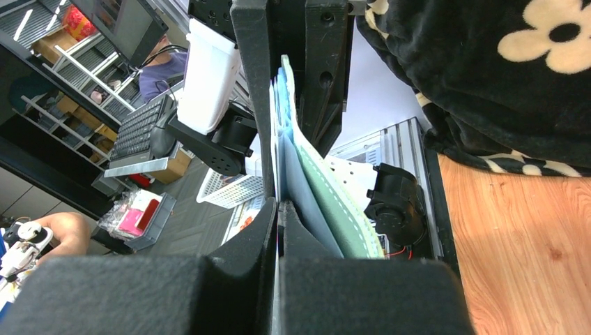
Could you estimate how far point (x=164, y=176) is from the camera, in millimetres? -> about 4168 mm
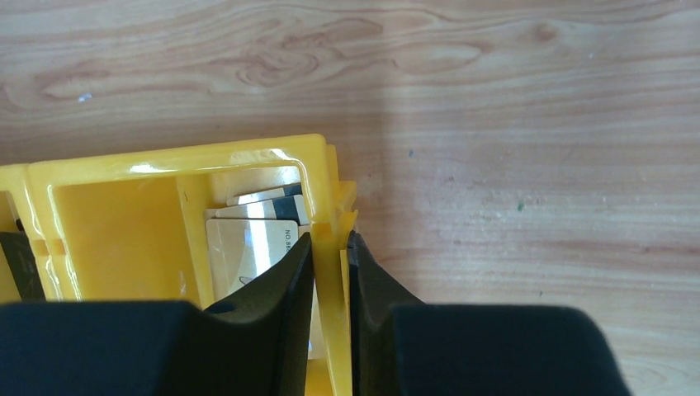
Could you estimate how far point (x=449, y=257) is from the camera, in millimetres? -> about 205 mm
